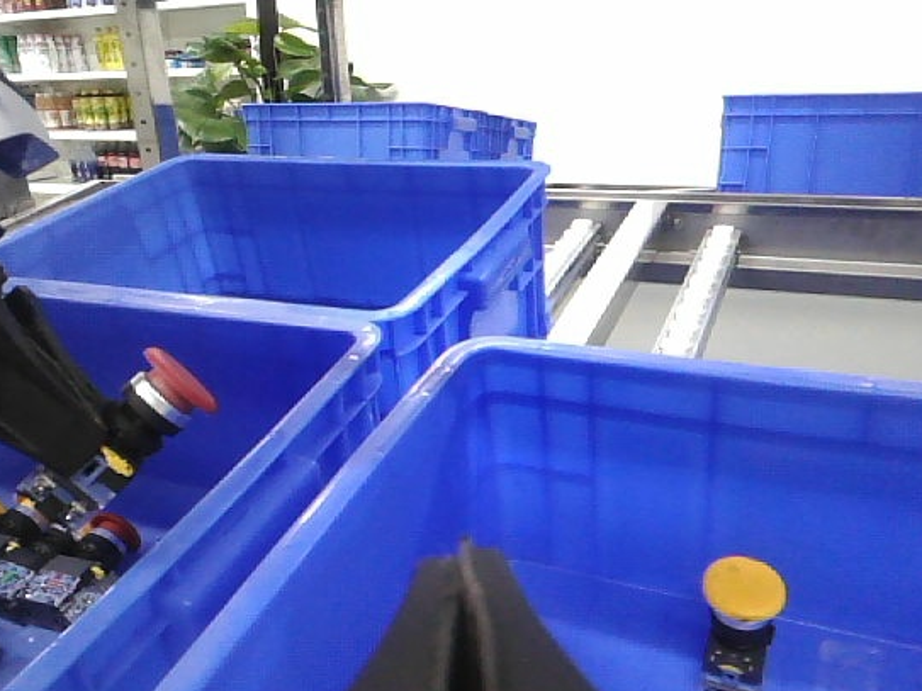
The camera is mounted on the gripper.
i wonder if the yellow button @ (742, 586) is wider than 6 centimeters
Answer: No
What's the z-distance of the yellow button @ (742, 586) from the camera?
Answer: The yellow button @ (742, 586) sits about 40.4 centimeters away.
